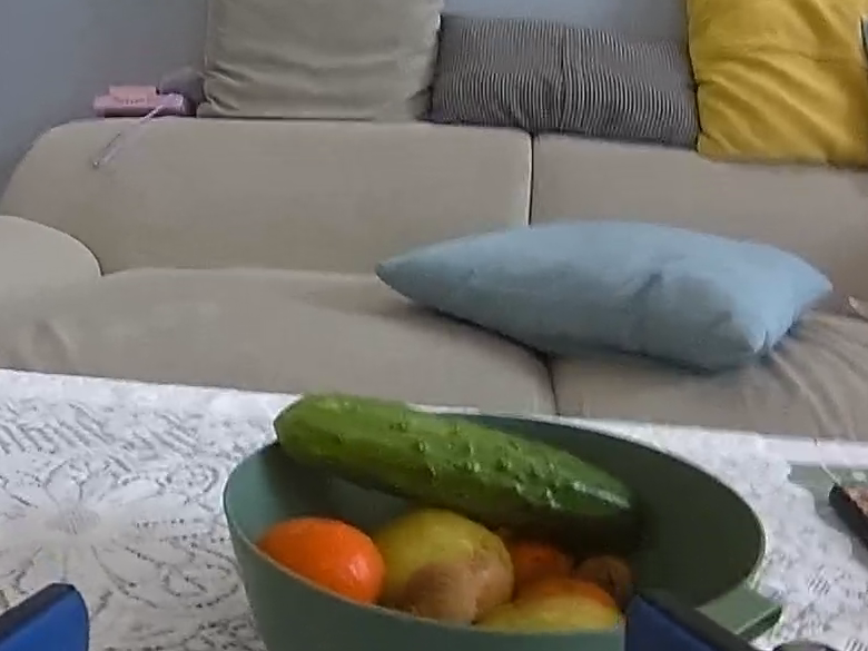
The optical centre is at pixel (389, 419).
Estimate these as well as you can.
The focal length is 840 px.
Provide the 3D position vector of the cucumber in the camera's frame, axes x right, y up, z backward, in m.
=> 0.036, -0.027, -0.325
